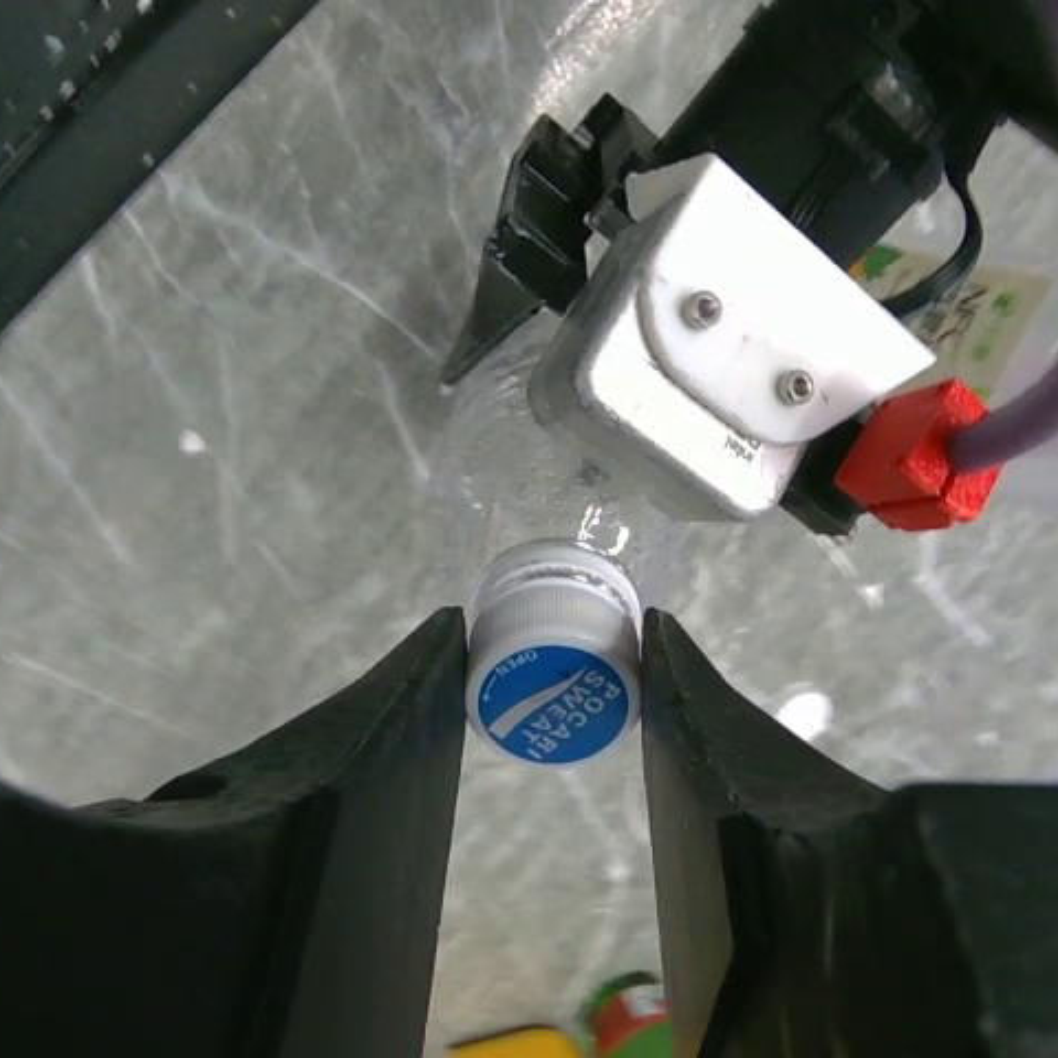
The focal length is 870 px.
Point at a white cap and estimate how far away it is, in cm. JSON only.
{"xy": [554, 622], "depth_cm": 13.5}
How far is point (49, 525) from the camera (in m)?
0.339
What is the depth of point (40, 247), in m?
0.308
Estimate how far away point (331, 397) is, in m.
0.361
